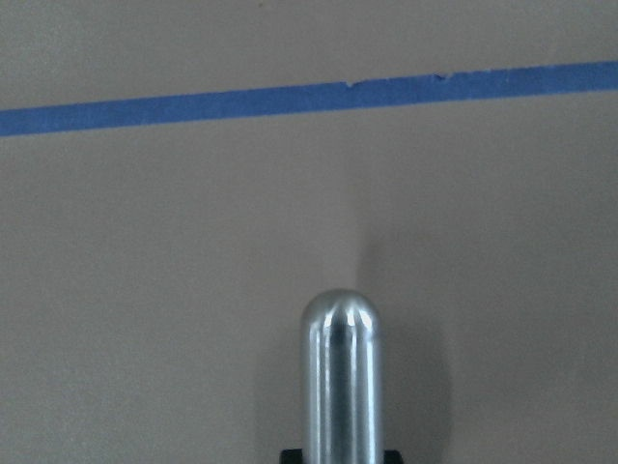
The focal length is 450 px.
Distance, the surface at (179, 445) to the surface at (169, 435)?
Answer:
0.005 m
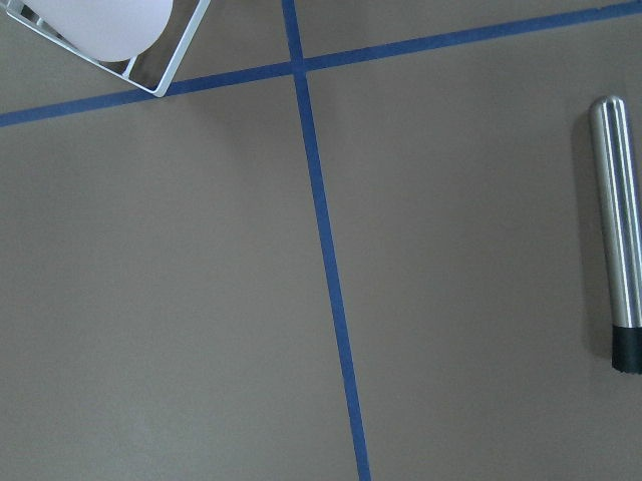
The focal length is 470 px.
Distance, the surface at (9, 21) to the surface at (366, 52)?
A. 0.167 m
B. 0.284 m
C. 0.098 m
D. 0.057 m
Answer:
B
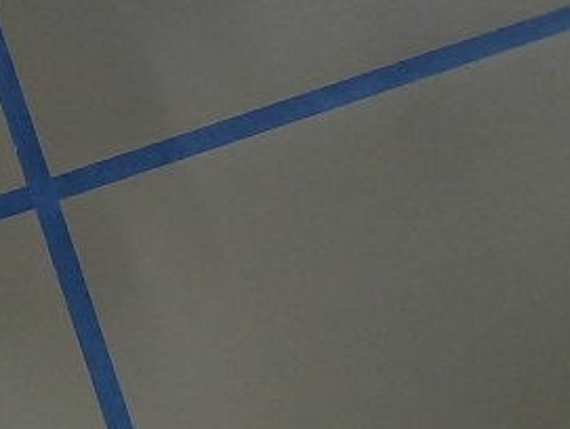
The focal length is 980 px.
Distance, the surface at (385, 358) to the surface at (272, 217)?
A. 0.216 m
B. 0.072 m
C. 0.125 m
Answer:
B
